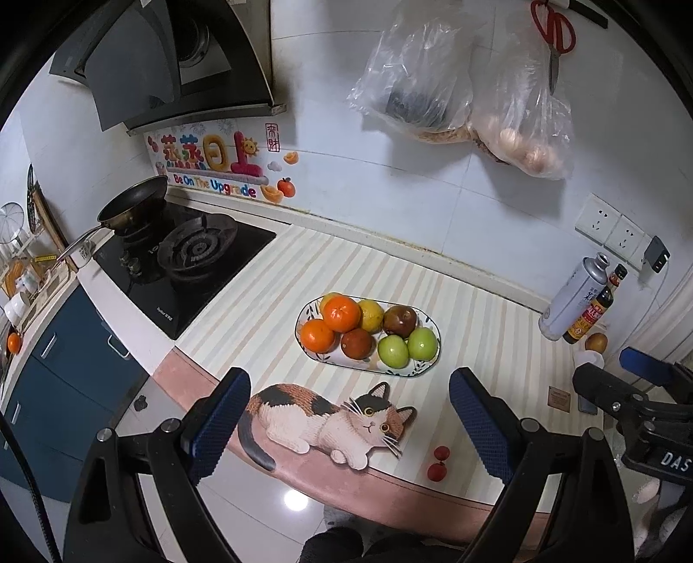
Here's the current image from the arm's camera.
**Question:** Guess how far the surface at (x=572, y=291) is from the lens.
1) 1464 millimetres
2) 967 millimetres
3) 422 millimetres
4) 639 millimetres
**Answer:** 3

**Question:** Guess how far the surface at (x=341, y=106) is from the lens.
1) 255 millimetres
2) 458 millimetres
3) 142 millimetres
**Answer:** 2

**Question:** Guess how far the surface at (x=310, y=86) is from the lens.
1) 443 millimetres
2) 282 millimetres
3) 179 millimetres
**Answer:** 1

**Question:** Guess how far the surface at (x=306, y=331) is from the lens.
1) 83 millimetres
2) 461 millimetres
3) 260 millimetres
4) 147 millimetres
**Answer:** 2

**Question:** Guess how far the surface at (x=281, y=276) is from the lens.
1) 405 millimetres
2) 262 millimetres
3) 625 millimetres
**Answer:** 3

**Question:** Guess how far the surface at (x=382, y=181) is from the lens.
1) 556 millimetres
2) 55 millimetres
3) 258 millimetres
4) 120 millimetres
**Answer:** 1

